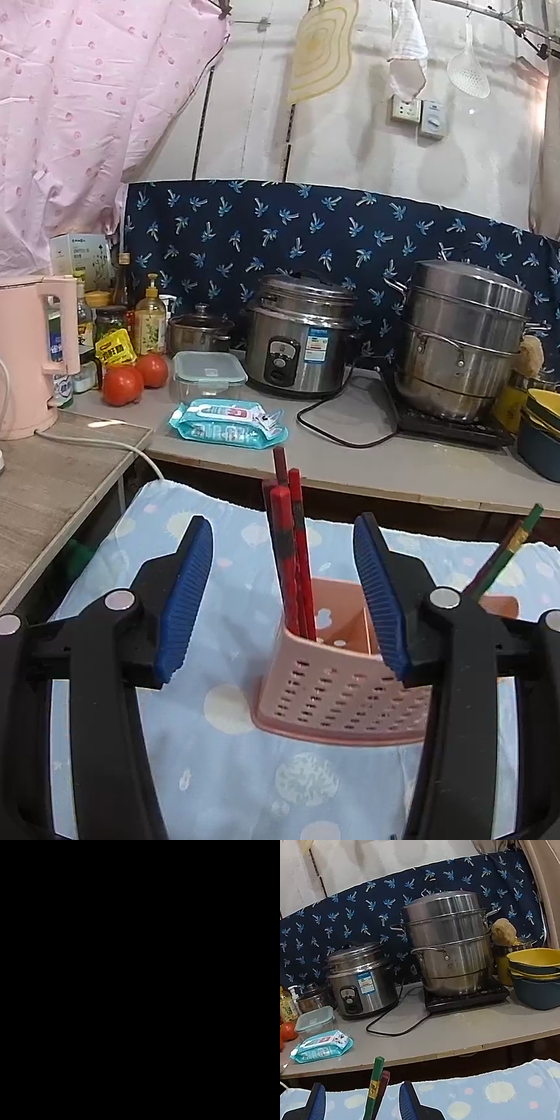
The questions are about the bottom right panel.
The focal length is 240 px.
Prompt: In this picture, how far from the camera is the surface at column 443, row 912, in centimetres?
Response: 70.4cm.

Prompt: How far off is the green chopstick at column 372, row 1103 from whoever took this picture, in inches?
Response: 7.6in.

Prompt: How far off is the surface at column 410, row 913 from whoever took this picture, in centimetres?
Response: 76.7cm.

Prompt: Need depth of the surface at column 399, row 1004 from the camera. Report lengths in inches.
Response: 37.8in.

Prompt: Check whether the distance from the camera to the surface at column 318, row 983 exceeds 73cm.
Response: Yep.

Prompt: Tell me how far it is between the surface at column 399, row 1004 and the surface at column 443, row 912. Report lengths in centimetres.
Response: 42.5cm.

